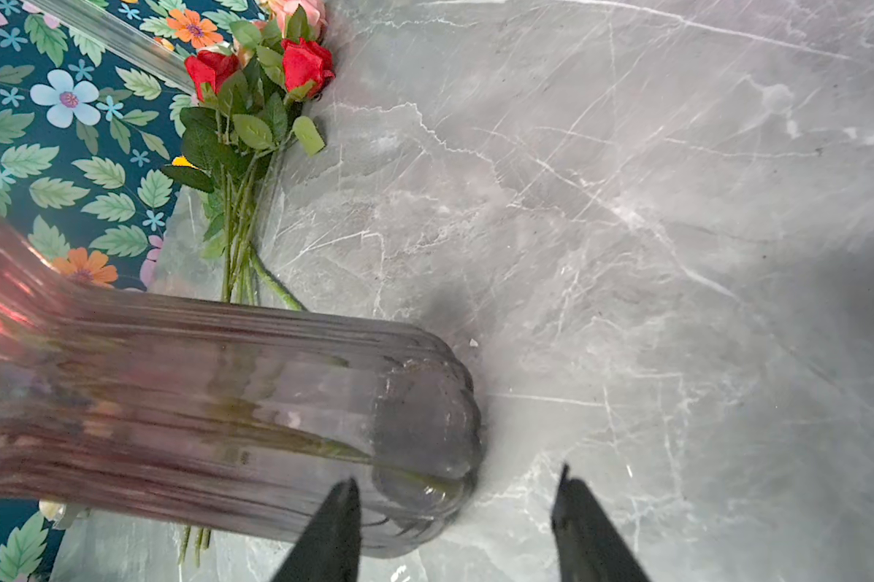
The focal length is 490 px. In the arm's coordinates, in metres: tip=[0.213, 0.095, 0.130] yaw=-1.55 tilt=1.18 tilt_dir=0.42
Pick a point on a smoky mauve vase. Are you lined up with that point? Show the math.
Smoky mauve vase: at (0, 380)
Spot straight below the gripper: (686, 533)
Offset right in the picture ≈ -0.097 m
Offset up in the picture ≈ 0.027 m
Picture right, in the arm's axes = (cos(yaw), sin(yaw)) = (cos(-1.55), sin(-1.55)) = (0.021, -1.000)
Picture up, in the arm's axes = (-sin(yaw), cos(yaw)) = (1.000, 0.021)
Move = offset right * picture right + offset up * picture up = -0.097 * (0.021, -1.000) + 0.027 * (1.000, 0.021) = (0.025, 0.098) m
Goal = tip + move = (0.213, 0.095) + (0.025, 0.098) = (0.238, 0.193) m
Distance to move = sqrt(0.025^2 + 0.098^2) = 0.101 m
Lined up (within 0.02 m)? 0.101 >= 0.02, so no
